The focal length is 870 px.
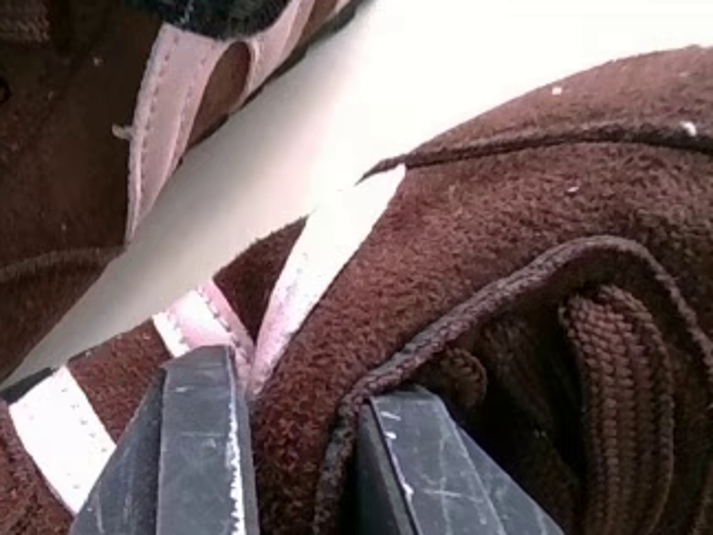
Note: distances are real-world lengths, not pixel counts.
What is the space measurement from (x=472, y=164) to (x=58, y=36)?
66 millimetres

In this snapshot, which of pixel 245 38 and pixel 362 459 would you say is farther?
pixel 245 38

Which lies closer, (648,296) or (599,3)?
(648,296)

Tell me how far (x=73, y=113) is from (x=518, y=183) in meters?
0.07

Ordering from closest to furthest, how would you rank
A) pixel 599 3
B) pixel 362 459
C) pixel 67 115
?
pixel 362 459 → pixel 67 115 → pixel 599 3

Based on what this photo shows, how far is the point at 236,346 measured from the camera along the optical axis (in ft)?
0.34

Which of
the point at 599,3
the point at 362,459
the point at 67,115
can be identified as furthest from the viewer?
the point at 599,3

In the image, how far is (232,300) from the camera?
112 millimetres

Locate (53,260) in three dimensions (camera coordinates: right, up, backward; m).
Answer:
(-0.052, 0.001, -0.145)

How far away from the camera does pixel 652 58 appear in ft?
0.38

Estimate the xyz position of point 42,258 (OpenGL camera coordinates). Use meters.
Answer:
(-0.054, 0.002, -0.144)

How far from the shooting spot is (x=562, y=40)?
0.19m

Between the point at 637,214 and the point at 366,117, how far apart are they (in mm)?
93

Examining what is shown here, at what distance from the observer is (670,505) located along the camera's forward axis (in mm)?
97

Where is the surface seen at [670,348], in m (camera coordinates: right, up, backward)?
(0.031, -0.008, -0.093)

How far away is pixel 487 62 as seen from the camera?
18.6cm

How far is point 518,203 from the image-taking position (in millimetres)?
101

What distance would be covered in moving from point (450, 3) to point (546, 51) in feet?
0.07

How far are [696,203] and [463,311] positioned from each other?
0.03 metres

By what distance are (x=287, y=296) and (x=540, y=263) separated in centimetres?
2.8

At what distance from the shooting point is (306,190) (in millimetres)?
177

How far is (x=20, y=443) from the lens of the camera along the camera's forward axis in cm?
10.4
